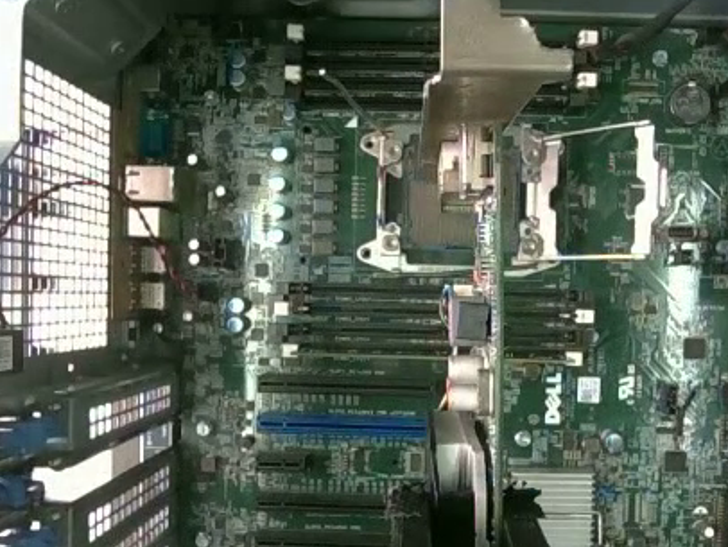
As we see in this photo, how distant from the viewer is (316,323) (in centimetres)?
36.1

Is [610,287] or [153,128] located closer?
[610,287]

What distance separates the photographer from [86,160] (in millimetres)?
318

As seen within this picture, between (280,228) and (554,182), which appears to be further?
(280,228)

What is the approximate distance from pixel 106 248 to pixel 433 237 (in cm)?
15.5

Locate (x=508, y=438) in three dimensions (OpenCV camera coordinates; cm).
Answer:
(7.4, 8.4, 35.2)

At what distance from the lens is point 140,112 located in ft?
1.203

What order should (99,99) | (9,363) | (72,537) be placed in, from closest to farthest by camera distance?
(9,363)
(72,537)
(99,99)

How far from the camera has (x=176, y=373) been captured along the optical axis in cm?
37.2

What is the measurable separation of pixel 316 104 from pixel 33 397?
0.192 metres

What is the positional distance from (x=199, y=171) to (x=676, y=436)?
278 mm

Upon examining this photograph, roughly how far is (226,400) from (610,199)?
0.222m

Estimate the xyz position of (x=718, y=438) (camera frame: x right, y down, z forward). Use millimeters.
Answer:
(179, 83, 339)

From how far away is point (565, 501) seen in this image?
1.126ft

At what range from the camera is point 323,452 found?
1.190 feet

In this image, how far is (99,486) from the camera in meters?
0.287

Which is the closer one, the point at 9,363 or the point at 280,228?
the point at 9,363

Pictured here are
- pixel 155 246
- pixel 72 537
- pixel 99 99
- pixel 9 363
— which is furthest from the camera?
pixel 155 246

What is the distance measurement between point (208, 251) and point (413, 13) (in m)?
0.159

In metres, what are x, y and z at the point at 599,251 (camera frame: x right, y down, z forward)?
(0.119, -0.011, 0.348)

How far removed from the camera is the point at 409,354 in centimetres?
35.7

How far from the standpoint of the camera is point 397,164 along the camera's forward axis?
0.360 meters

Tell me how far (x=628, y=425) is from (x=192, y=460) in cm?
22.5
